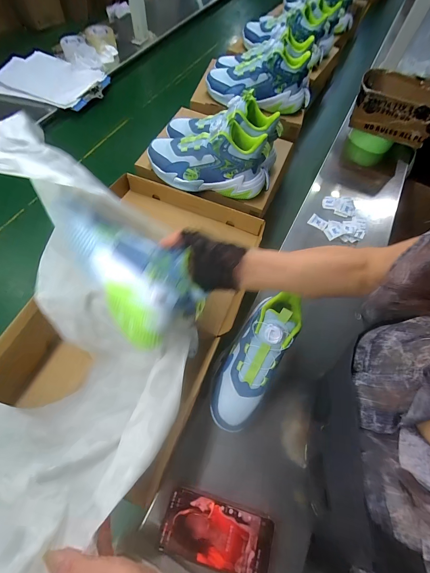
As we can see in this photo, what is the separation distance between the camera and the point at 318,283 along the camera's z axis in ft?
1.155

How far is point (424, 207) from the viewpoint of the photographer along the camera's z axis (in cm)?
103.3

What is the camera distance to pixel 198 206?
565mm

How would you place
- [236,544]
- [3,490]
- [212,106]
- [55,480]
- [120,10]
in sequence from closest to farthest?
[3,490] → [55,480] → [236,544] → [212,106] → [120,10]

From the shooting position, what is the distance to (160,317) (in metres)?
0.313

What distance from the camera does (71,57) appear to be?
95.2 centimetres

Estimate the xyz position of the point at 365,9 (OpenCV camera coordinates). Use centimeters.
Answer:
(75.3, -138.7, 132.5)

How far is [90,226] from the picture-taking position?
0.324 m

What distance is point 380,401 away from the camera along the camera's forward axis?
22.0 cm

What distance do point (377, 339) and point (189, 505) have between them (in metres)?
0.368

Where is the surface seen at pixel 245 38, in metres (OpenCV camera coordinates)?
(0.104, -0.849, 0.906)

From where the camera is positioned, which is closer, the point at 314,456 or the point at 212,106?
the point at 314,456

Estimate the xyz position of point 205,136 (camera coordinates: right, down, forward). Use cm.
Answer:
(-1.9, -30.0, 52.6)

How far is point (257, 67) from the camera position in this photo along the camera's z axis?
68.6 centimetres

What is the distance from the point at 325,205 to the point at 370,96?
352 millimetres

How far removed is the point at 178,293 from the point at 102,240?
117mm

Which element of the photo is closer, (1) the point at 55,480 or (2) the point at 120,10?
(1) the point at 55,480

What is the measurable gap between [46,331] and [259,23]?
3.768 feet

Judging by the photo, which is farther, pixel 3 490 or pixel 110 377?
pixel 110 377

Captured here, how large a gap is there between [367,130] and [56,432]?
1.072 metres

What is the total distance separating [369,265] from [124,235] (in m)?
0.327

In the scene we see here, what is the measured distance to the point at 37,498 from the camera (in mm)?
284

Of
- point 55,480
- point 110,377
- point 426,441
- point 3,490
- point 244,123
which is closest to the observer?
point 426,441
